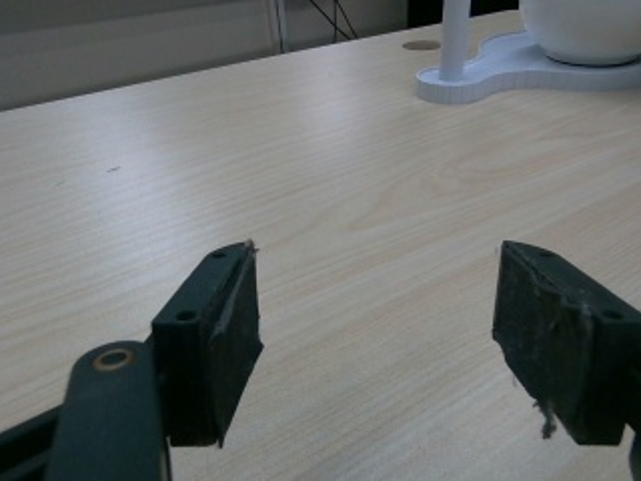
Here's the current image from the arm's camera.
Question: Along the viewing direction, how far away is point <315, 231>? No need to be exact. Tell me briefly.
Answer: The camera sees point <315, 231> at a depth of 9 inches.

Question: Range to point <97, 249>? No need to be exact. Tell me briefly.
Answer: Point <97, 249> is at a depth of 9 inches.

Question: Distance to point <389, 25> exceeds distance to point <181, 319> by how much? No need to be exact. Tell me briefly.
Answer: The extra depth of point <389, 25> over point <181, 319> is 62 inches.

